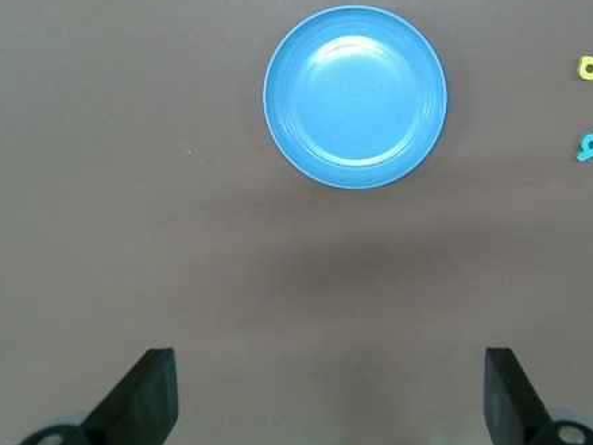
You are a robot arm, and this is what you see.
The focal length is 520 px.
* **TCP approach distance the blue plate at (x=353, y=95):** 0.426 m
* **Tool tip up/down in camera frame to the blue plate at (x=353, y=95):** up
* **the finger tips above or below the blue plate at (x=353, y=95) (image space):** below
